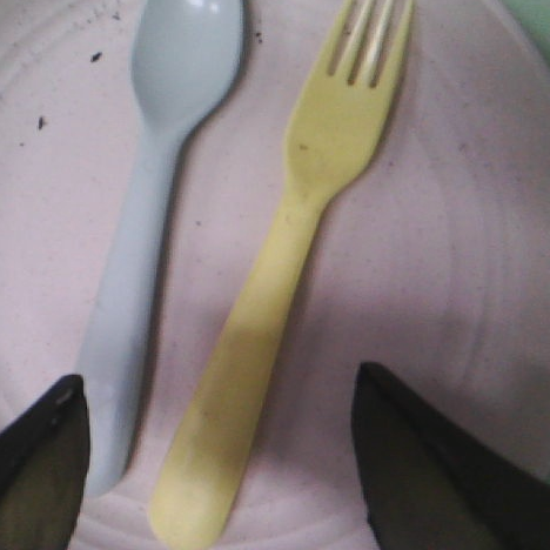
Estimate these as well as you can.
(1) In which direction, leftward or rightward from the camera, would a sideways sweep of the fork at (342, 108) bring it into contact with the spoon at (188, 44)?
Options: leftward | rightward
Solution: leftward
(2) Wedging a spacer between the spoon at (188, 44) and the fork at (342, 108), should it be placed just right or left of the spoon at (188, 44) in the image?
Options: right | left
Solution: right
